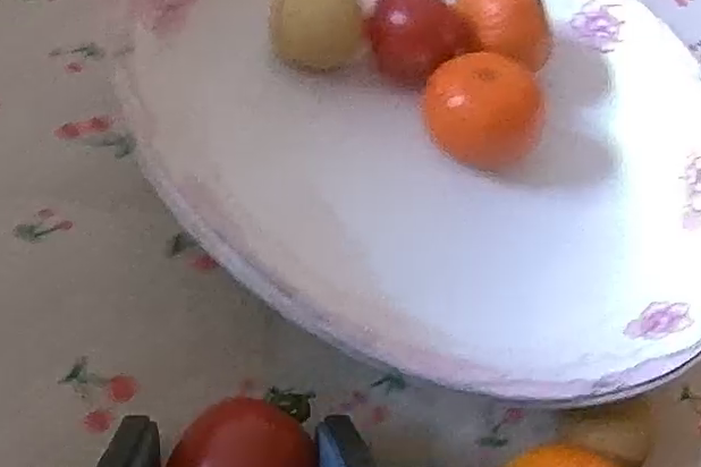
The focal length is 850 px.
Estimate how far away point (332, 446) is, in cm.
13.4
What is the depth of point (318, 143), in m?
0.222
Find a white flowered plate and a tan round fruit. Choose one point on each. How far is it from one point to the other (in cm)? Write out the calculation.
White flowered plate: at (582, 273), depth ≈ 21.6 cm
Tan round fruit: at (317, 18), depth ≈ 22.5 cm
Difference in the image plane ≈ 10.0 cm
Depth difference = 22.5 − 21.6 = 0.9 cm
Total distance = √(difference in the image plane² + depth difference²) = √(10.0² + 0.9²) = 10.0 cm
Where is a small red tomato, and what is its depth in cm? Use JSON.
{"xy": [412, 28], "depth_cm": 22.6}
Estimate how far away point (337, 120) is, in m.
0.228
